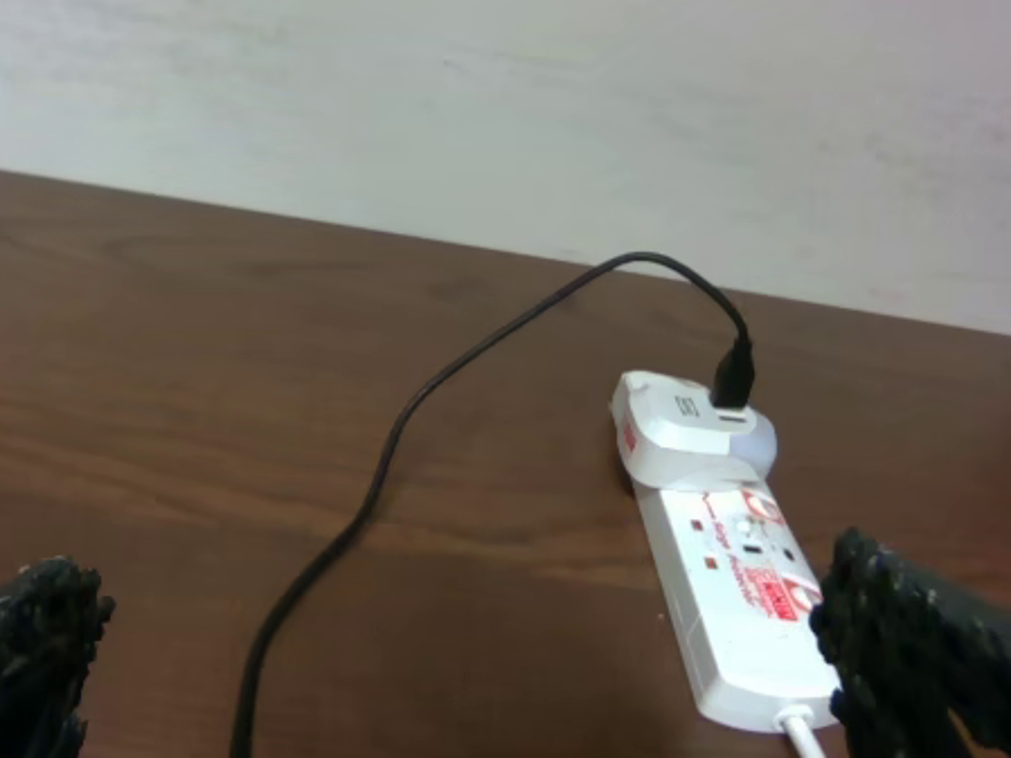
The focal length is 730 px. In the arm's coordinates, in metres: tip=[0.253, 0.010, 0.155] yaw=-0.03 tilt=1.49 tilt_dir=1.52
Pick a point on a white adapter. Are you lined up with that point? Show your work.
White adapter: pixel (696, 450)
Where the gripper would land if lowered straight down: below the image
Gap right in the image ≈ 0.136 m
Gap up in the image ≈ 0.204 m
Image right, in the arm's axes = (cos(yaw), sin(yaw)) = (cos(-0.03), sin(-0.03)) = (1.000, -0.030)
Image up, in the arm's axes = (-sin(yaw), cos(yaw)) = (0.030, 1.000)
Move = gap right × image right + gap up × image up = 0.136 × (1.000, -0.030) + 0.204 × (0.030, 1.000) = (0.142, 0.200) m
New position = tip + move = (0.253, 0.010) + (0.142, 0.200) = (0.395, 0.210) m
Distance to move = √(0.142² + 0.200²) = 0.245 m
Lined up (within 0.02 m)? 0.245 ≥ 0.02, so no
